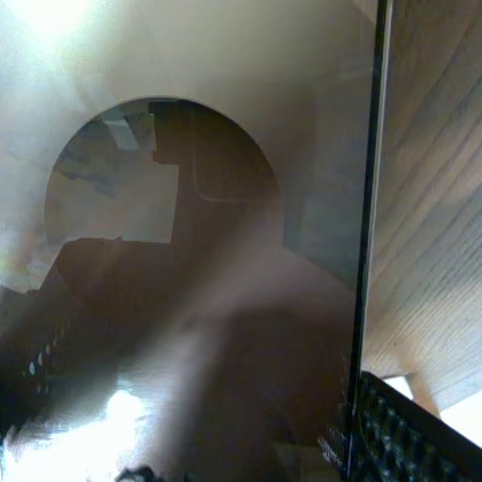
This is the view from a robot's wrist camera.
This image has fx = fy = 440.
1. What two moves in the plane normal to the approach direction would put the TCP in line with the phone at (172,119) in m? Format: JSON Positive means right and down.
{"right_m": -0.001, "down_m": -0.056}
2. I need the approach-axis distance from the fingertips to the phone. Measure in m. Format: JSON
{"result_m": 0.015}
